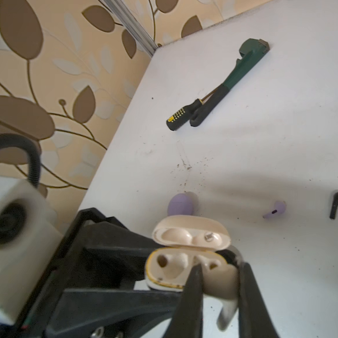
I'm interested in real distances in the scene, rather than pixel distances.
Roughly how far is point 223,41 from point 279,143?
0.358 meters

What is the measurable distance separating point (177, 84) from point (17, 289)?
51.4 cm

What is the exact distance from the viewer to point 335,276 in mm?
175

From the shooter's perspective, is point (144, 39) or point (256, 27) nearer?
point (256, 27)

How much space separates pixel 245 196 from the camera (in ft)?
0.930

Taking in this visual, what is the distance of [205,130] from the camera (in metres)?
0.403

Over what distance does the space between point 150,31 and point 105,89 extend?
0.869 ft

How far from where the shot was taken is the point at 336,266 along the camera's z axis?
0.177 m

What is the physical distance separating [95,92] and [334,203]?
0.705 meters

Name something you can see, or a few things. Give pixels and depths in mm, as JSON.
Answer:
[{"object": "cream earbud", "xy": [221, 282], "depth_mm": 83}, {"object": "lavender case", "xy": [180, 205], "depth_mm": 341}]

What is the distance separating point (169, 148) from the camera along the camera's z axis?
45.8cm

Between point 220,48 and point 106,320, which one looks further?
point 220,48

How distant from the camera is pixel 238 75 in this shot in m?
0.386

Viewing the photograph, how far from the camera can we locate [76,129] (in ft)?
2.197

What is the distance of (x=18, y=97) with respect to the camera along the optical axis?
23.05 inches

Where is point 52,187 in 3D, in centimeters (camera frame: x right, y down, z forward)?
(-30.1, 4.7, 64.1)

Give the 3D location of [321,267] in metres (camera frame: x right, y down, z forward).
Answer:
(0.169, 0.105, 0.187)

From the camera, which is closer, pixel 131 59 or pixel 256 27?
pixel 256 27
